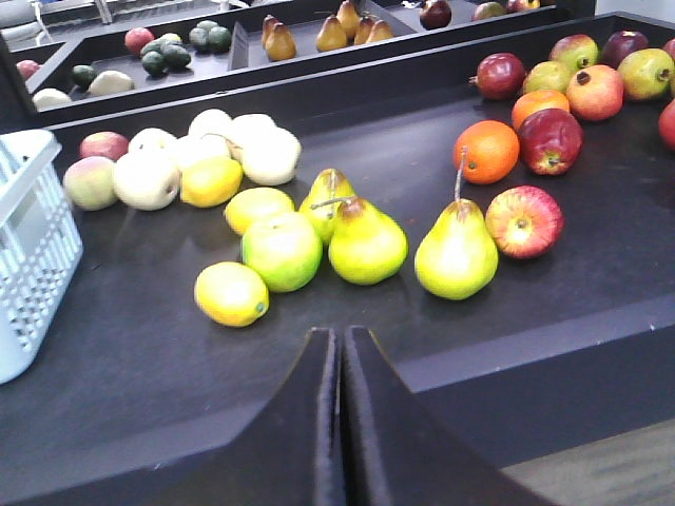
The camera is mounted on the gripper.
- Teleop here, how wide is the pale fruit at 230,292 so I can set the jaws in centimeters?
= 7.3
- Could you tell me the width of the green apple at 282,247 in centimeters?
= 8.3
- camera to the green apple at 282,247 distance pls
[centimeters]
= 50.1
